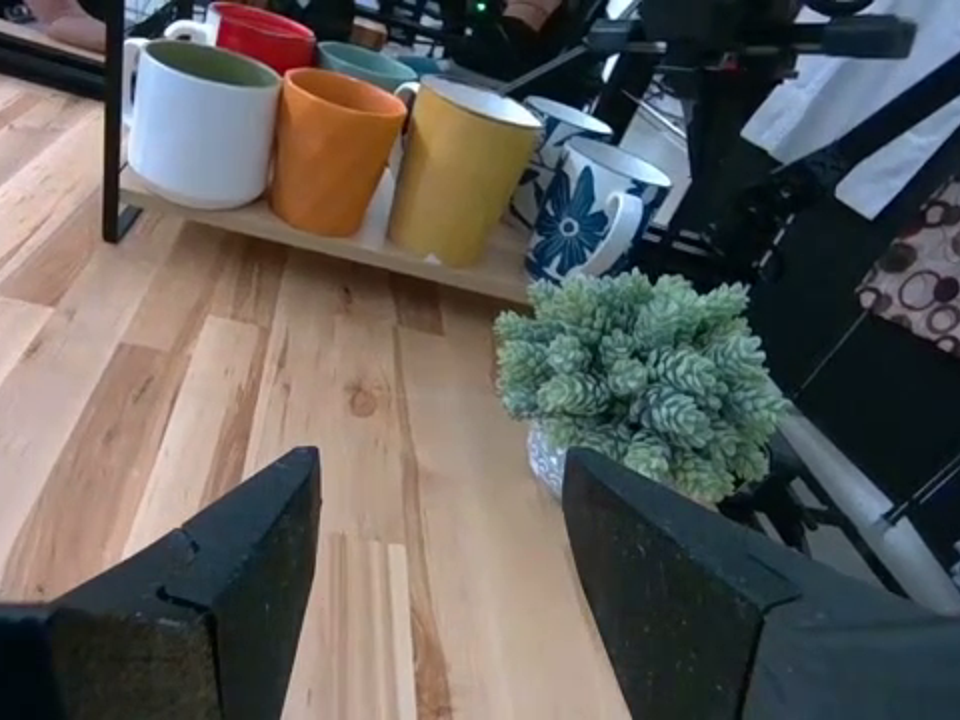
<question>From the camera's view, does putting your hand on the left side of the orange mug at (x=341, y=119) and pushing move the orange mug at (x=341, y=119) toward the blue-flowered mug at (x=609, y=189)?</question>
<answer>Yes.</answer>
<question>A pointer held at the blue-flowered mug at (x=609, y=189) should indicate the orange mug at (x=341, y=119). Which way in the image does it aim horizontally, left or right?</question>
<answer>Left.</answer>
